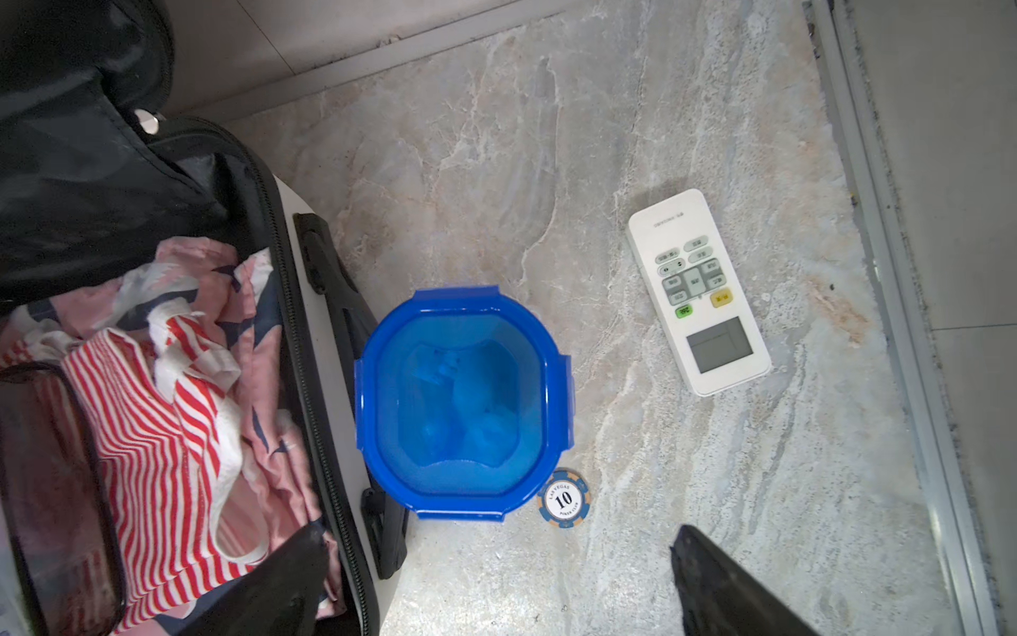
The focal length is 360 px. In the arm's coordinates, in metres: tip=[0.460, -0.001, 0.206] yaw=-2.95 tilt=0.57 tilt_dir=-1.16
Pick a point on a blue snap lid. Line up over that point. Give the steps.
Blue snap lid: at (461, 433)
Going straight down, the gripper lands at: (501, 492)
Error right in the picture ≈ -0.018 m
Error up in the picture ≈ 0.019 m
Picture right, in the arm's axes = (cos(yaw), sin(yaw)) = (cos(-2.95), sin(-2.95)) = (-0.982, -0.190)
Picture up, in the arm's axes = (-sin(yaw), cos(yaw)) = (0.190, -0.982)
Move = error right × picture right + error up × picture up = -0.018 × (-0.982, -0.190) + 0.019 × (0.190, -0.982) = (0.021, -0.015) m
Target = tip + move = (0.460, -0.001) + (0.021, -0.015) = (0.481, -0.016) m
Length of the move = √(0.021² + (-0.015)²) = 0.026 m
Lined up before the move (within 0.02 m)? 0.026 ≥ 0.02, so no
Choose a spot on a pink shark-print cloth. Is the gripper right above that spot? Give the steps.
Pink shark-print cloth: at (192, 272)
Going straight down, the gripper lands at: (501, 492)
Error right in the picture ≈ -0.201 m
Error up in the picture ≈ 0.103 m
Picture right, in the arm's axes = (cos(yaw), sin(yaw)) = (cos(-2.95), sin(-2.95)) = (-0.982, -0.190)
Picture up, in the arm's axes = (-sin(yaw), cos(yaw)) = (0.190, -0.982)
Move = error right × picture right + error up × picture up = -0.201 × (-0.982, -0.190) + 0.103 × (0.190, -0.982) = (0.217, -0.063) m
Target = tip + move = (0.460, -0.001) + (0.217, -0.063) = (0.677, -0.064) m
Length of the move = √(0.217² + (-0.063)²) = 0.226 m
Lined up (within 0.02 m)? 0.226 ≥ 0.02, so no
